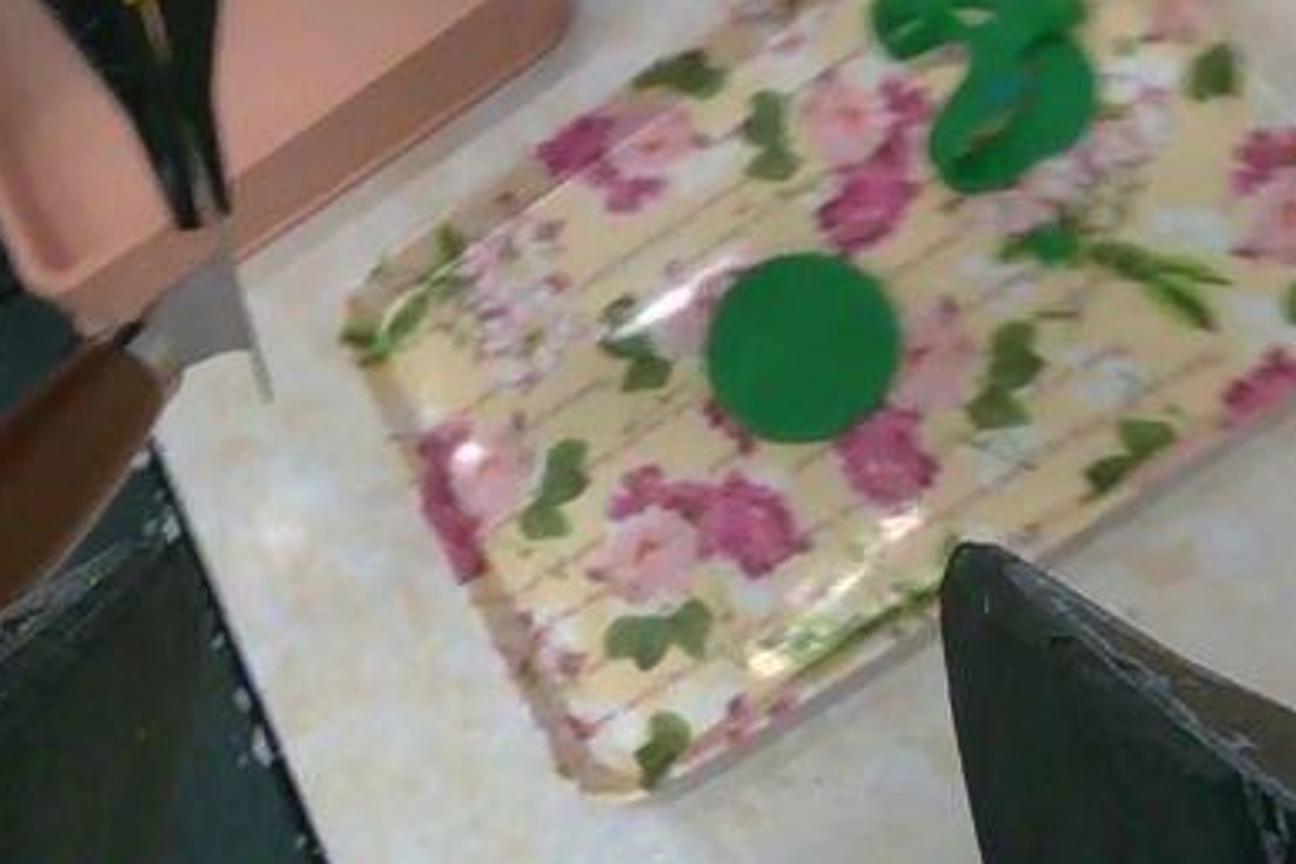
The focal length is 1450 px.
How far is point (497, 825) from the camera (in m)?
0.467
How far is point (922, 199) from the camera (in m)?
0.474
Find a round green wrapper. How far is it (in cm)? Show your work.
Location: (808, 323)
Opposite edges: (708, 348), (899, 348)
Span in pixels = 899 − 708 = 191 px
Actual span ≈ 6.2 cm
Depth = focal length × actual span ÷ span in pixels = 1450 × 6.2 ÷ 191 = 47.1 cm
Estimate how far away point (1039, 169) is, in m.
0.464
